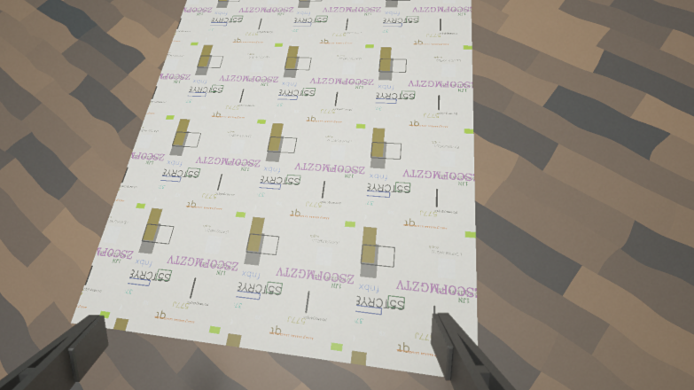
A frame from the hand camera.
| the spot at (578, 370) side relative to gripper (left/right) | right |
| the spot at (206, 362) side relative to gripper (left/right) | left |
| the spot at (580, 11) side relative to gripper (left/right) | right |
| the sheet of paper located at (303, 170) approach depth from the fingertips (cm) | 11.8 |
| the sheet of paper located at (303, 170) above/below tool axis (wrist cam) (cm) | up: 2.8 |
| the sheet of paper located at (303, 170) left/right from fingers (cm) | right: 0.7 |
